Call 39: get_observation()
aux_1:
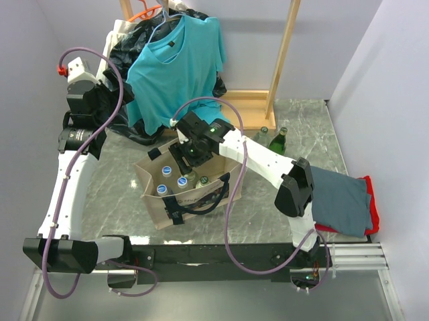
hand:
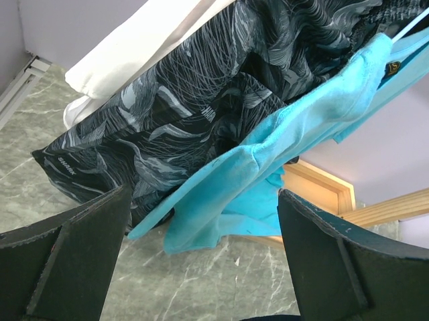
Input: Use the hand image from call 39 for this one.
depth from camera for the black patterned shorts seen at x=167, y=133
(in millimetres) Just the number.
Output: 211
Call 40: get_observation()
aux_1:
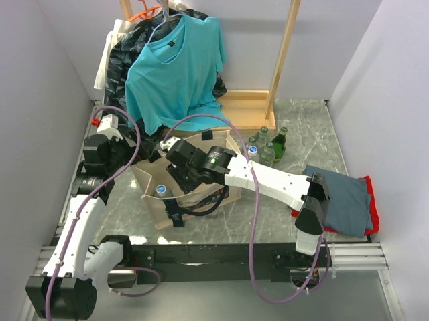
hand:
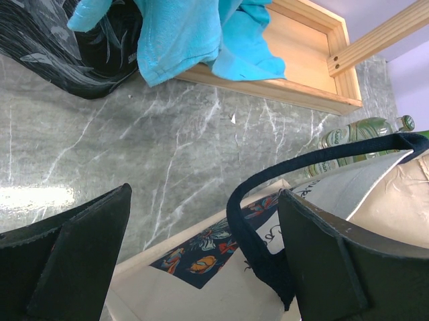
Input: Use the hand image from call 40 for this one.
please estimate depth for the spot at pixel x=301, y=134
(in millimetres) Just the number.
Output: 543
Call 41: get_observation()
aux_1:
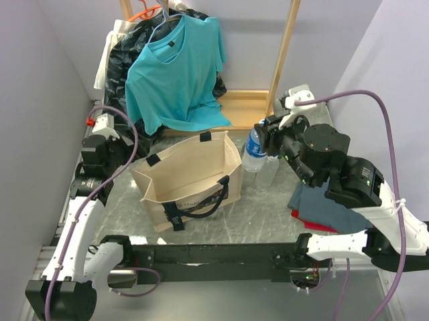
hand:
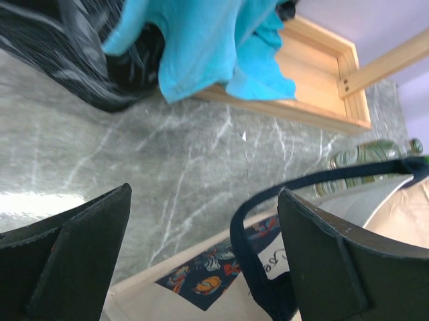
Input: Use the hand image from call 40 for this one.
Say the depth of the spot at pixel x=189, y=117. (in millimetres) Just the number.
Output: 421
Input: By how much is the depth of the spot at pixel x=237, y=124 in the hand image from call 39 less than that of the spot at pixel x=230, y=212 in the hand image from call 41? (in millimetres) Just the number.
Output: 182
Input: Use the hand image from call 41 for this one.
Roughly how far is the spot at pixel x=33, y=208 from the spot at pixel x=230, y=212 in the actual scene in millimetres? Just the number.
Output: 270
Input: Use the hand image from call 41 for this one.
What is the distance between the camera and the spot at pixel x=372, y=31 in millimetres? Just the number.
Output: 636
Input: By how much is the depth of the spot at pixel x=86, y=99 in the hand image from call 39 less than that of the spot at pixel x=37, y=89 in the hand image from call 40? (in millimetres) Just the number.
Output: 59
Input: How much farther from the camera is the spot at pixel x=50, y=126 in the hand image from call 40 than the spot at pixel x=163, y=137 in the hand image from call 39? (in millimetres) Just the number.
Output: 104
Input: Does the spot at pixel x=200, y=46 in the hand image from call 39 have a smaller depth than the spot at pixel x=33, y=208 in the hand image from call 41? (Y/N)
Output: Y
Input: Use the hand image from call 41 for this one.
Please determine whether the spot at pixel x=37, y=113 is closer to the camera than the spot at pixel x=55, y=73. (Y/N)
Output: N
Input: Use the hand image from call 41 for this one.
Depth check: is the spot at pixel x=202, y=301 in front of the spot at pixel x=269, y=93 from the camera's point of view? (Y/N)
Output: Y
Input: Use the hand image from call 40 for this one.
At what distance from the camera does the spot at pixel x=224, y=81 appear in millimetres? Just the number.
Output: 445
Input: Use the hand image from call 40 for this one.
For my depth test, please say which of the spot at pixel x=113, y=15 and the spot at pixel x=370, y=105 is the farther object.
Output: spot at pixel x=370, y=105
